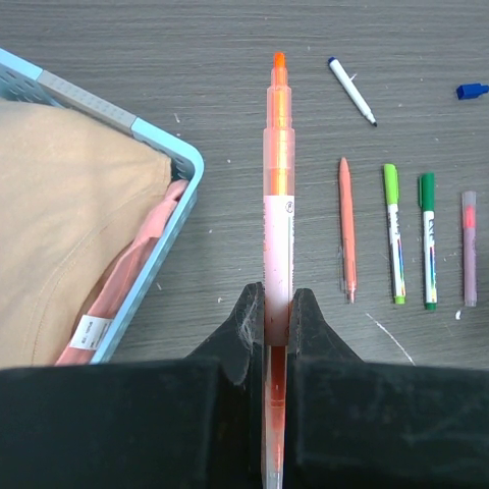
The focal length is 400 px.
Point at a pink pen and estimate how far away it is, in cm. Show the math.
Pixel: (468, 196)
Edges: (469, 191), (469, 306)
Span in the image = 306 - 191 = 115 px
Physical span ~ 11.9 cm
Distance from the camera = focal length * physical span / span in the image = 400 * 11.9 / 115 = 41.4 cm
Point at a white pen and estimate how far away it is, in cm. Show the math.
Pixel: (334, 63)
Edges: (329, 58), (376, 126)
Span in the image = sqrt((376 - 329)**2 + (126 - 58)**2) = 83 px
Physical span ~ 8.8 cm
Distance from the camera = focal length * physical span / span in the image = 400 * 8.8 / 83 = 42.4 cm
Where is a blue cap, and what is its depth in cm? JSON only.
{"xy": [473, 91], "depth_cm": 43.2}
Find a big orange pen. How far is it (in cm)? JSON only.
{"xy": [277, 134], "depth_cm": 12.4}
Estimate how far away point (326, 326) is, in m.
0.103
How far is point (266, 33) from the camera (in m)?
0.423
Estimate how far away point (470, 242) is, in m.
0.404
